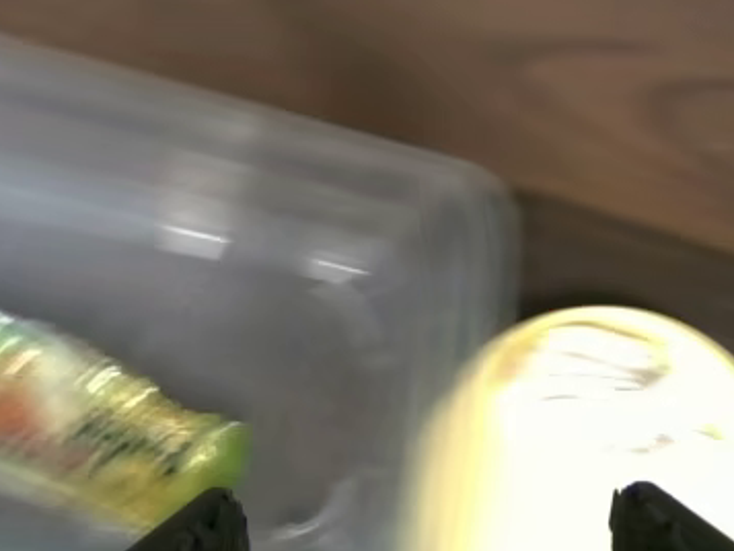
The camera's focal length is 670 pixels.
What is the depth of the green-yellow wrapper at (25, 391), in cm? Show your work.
True size ≈ 5.8 cm
Endpoints: (1, 493), (41, 325)
Size in the image = √((41 − 1)² + (493 − 325)²) = 173 px
Distance = focal length × true size / size in the image = 670 × 5.8 / 173 = 22.5 cm
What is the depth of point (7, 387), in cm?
22.6
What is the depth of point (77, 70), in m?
0.28
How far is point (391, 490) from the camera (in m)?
0.27
